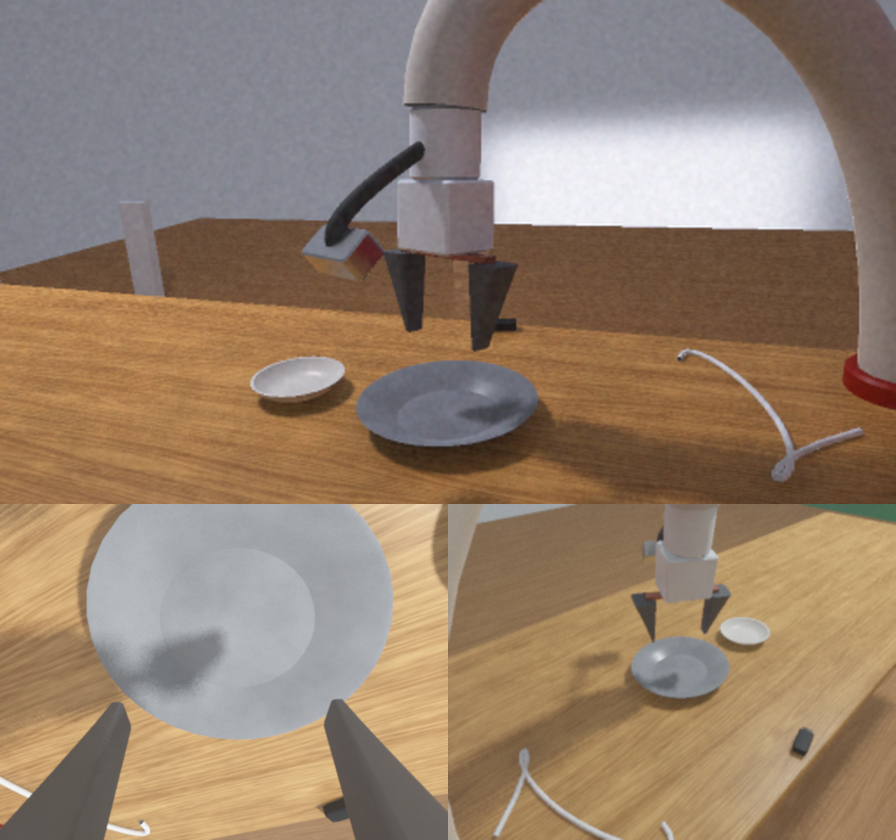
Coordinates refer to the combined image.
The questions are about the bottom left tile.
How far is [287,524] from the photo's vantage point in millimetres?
135

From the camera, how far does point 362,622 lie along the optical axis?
158mm

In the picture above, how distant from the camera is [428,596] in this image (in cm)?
16.4

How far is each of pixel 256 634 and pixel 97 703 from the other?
0.129m

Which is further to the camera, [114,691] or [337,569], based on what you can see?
[114,691]

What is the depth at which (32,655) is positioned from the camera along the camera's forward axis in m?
0.198

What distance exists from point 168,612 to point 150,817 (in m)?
0.245

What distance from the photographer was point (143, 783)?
0.282 meters

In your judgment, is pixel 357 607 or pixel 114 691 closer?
pixel 357 607

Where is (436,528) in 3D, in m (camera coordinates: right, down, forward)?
(0.102, -0.069, 0.144)

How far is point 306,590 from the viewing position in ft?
0.526

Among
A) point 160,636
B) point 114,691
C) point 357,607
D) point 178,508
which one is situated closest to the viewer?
point 178,508

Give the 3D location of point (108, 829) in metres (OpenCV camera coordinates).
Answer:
(-0.131, 0.179, 0.340)

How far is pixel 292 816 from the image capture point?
1.009 ft

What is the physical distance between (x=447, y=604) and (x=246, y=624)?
0.366 feet

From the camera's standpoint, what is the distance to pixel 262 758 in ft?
0.829
